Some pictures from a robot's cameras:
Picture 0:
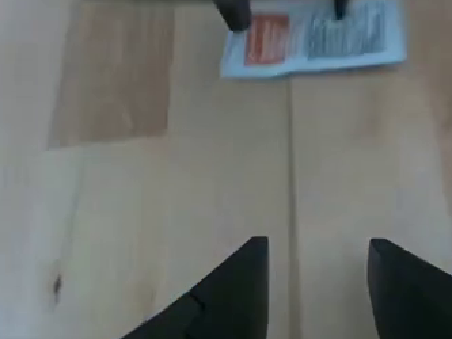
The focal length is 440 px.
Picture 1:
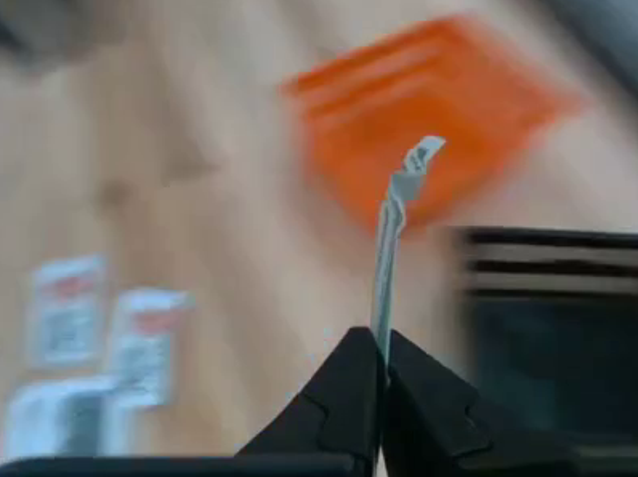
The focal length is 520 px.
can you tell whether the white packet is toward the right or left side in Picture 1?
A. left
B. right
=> A.
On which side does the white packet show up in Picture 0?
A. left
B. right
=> B.
